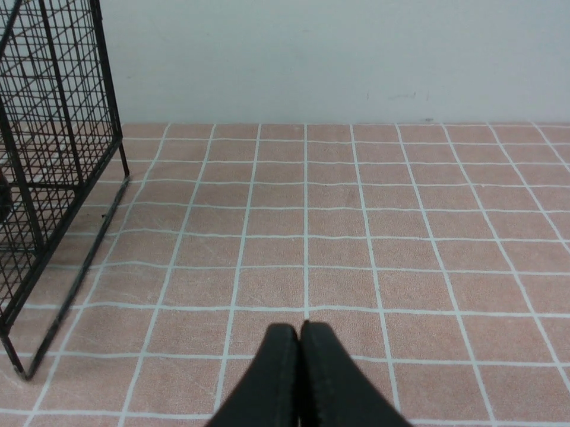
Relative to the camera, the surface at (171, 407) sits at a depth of 11.9 inches.
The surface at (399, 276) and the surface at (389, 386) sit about 4.0 inches from each other.
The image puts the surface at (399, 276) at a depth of 15.5 inches.
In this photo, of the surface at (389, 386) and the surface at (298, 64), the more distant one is the surface at (298, 64).
